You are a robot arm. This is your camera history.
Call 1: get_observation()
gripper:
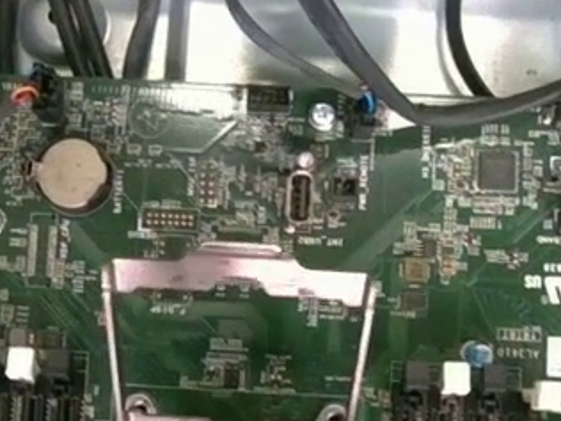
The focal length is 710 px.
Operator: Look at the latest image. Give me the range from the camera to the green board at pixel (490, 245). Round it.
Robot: 8 inches.
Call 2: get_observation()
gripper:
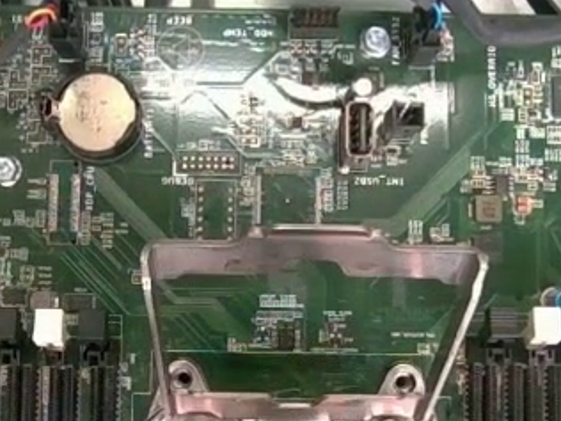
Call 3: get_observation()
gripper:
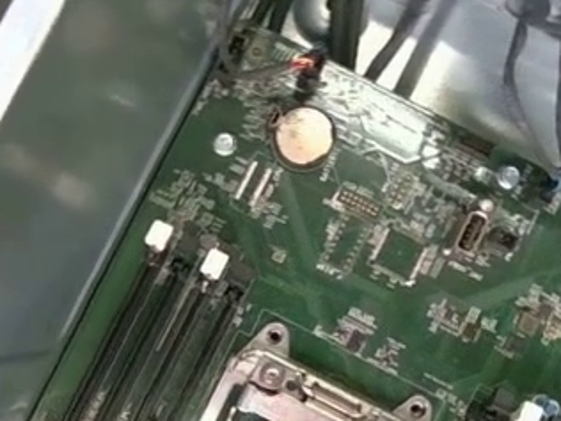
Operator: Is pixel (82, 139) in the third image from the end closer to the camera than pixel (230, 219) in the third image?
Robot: Yes.
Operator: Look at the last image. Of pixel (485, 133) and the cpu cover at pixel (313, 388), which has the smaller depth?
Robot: The cpu cover at pixel (313, 388).
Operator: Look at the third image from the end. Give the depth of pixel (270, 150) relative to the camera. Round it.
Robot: 8 inches.
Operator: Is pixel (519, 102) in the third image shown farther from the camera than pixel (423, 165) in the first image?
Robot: Yes.
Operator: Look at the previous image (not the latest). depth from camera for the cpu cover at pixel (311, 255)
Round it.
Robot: 7 inches.
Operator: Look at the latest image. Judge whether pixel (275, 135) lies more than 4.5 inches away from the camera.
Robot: Yes.
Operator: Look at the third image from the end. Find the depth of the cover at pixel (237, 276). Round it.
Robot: 8 inches.
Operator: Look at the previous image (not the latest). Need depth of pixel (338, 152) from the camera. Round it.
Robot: 7 inches.
